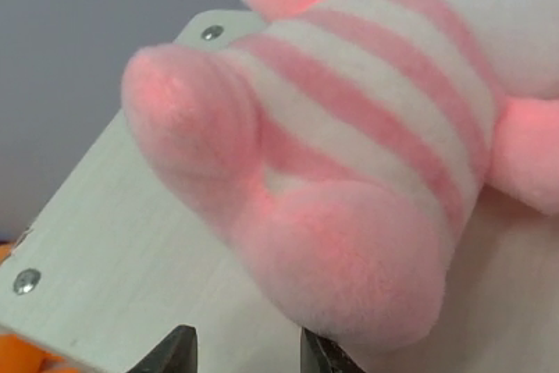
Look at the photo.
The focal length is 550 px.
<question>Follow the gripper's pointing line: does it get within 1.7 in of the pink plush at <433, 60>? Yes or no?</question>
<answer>No.</answer>
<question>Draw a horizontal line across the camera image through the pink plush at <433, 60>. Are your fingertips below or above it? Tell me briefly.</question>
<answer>In the camera image, the fingertips are below the pink plush at <433, 60>.</answer>
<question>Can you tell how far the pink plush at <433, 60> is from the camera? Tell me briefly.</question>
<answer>Depth: 5.1 in.</answer>
